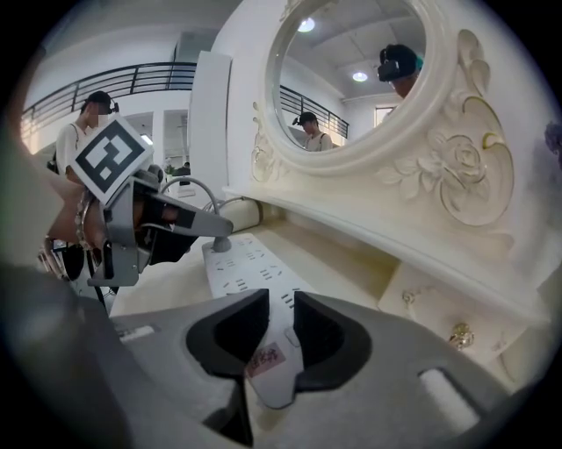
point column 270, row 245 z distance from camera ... 26.0 cm
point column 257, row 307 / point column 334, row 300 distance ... 5.7 cm
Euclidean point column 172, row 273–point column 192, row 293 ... 6.3 cm
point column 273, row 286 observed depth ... 12.7 cm
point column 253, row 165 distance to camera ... 48.8 cm
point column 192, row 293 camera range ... 13.7 cm
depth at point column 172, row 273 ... 16.2 cm
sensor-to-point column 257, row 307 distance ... 8.8 cm
